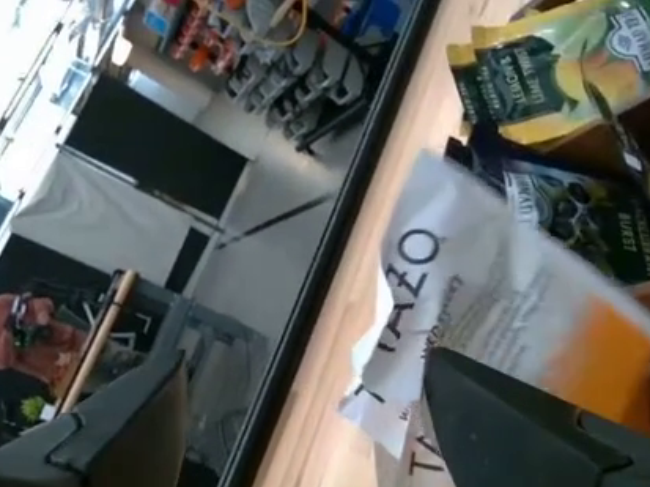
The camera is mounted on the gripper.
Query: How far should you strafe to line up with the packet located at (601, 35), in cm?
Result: 12.7 right
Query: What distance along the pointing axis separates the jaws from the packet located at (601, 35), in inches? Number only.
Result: 5.2
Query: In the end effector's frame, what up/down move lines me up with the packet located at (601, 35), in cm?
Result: 8.1 up
